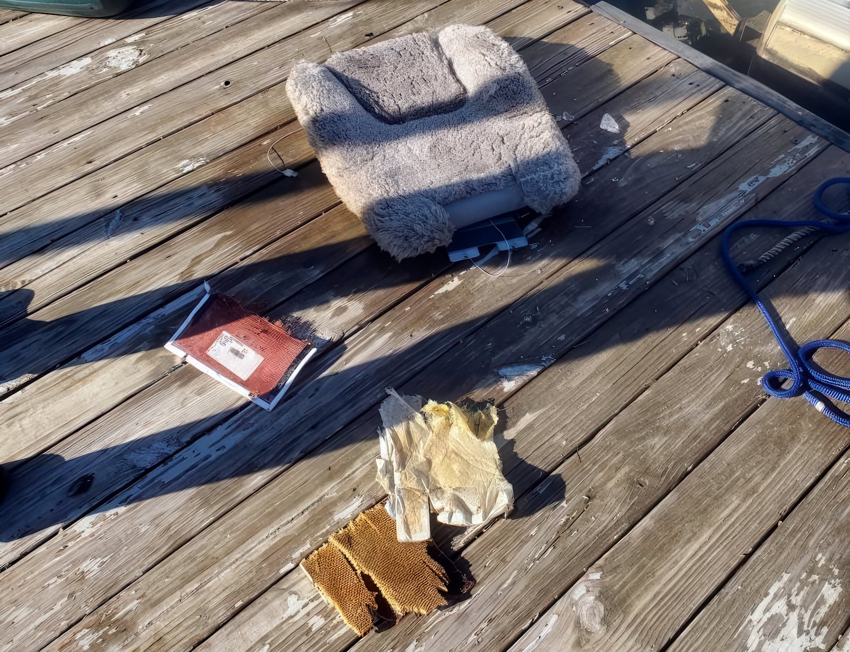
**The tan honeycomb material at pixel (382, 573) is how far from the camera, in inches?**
Roughly 54.7 in.

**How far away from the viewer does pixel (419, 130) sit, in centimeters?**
Roughly 180.8 cm.

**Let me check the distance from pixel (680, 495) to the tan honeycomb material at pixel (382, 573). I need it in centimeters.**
Roughly 58.8 cm.

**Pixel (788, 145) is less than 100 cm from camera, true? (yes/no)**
No.

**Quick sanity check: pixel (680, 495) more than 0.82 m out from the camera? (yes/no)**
Yes.

